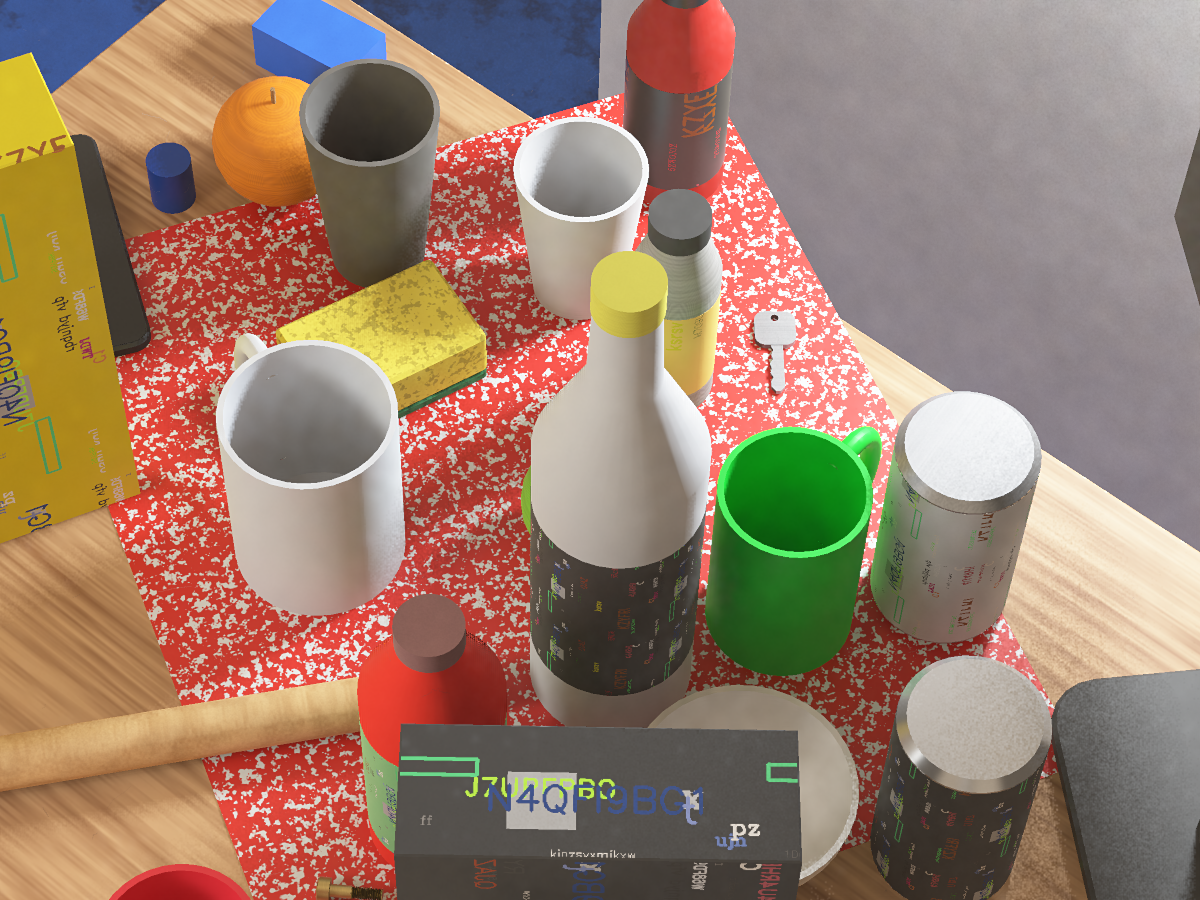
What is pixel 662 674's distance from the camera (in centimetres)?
136.9

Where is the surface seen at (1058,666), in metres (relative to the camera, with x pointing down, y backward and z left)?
(0.102, -1.431, -0.217)

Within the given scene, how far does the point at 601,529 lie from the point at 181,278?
0.381 m

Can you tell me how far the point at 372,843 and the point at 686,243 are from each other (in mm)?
311

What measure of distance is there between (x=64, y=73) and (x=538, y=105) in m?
0.390

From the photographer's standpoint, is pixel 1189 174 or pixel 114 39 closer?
pixel 1189 174

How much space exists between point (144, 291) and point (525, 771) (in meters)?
0.473

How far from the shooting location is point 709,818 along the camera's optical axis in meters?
1.157

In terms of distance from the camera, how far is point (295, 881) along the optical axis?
135.9 cm

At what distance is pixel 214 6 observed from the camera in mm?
1650

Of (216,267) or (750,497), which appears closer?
(750,497)

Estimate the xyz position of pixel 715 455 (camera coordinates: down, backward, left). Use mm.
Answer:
(3, -1493, -57)

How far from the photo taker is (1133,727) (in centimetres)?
140.1

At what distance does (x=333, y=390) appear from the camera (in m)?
1.418

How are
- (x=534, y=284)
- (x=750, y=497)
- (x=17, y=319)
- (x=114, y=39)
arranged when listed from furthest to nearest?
(x=114, y=39)
(x=534, y=284)
(x=750, y=497)
(x=17, y=319)

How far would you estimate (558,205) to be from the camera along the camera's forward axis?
1.531 m

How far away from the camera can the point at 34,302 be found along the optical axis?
1322 mm
